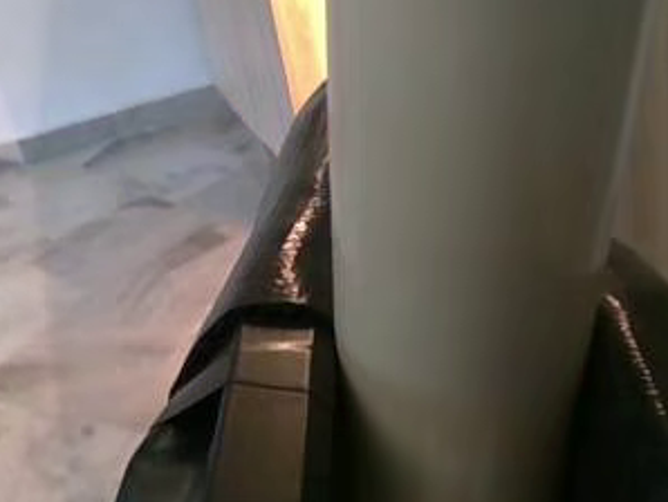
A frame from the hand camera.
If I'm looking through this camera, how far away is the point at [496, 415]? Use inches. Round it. 3
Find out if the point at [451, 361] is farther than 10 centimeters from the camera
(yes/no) no
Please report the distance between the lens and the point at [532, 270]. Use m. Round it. 0.06
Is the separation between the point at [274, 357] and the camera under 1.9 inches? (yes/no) no
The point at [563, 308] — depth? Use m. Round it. 0.06
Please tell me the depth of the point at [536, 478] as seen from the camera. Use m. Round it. 0.07
